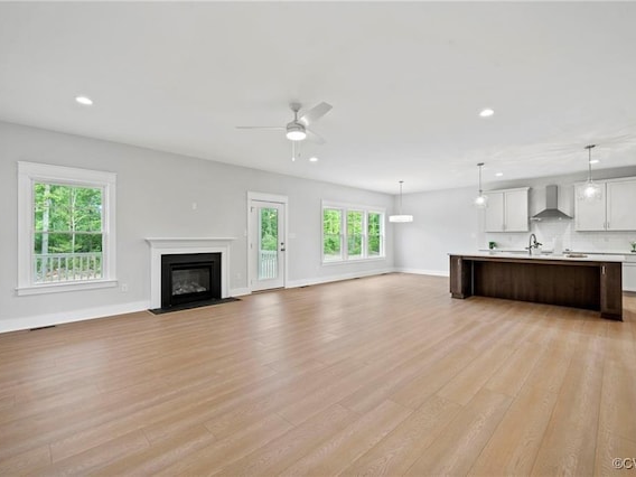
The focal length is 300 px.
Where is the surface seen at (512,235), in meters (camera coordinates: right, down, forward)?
(5.30, -0.07, 8.18)

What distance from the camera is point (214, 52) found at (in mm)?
2535

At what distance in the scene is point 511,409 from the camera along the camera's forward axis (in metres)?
2.12

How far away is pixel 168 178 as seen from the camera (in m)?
5.53

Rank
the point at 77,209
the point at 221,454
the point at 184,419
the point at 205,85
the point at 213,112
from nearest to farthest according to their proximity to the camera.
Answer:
the point at 221,454, the point at 184,419, the point at 205,85, the point at 213,112, the point at 77,209

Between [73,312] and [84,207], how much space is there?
5.22 feet

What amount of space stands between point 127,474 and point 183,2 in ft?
9.18

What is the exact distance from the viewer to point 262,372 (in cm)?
278

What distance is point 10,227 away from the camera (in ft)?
13.5

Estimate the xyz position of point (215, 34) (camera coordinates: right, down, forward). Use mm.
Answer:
(-770, -1539, 2309)

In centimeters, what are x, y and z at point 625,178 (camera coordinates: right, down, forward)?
(653, -127, 633)

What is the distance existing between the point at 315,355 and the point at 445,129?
350cm

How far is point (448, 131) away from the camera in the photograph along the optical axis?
4371 mm

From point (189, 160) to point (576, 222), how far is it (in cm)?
870

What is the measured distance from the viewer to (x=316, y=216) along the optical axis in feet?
26.8

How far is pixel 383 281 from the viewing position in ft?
27.7

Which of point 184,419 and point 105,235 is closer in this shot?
point 184,419

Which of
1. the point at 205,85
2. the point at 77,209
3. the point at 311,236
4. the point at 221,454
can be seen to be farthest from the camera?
the point at 311,236

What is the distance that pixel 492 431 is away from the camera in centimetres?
189

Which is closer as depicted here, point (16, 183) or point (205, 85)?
point (205, 85)

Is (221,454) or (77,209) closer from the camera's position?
(221,454)

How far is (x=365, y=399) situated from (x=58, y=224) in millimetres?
4961

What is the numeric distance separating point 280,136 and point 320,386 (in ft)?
11.5
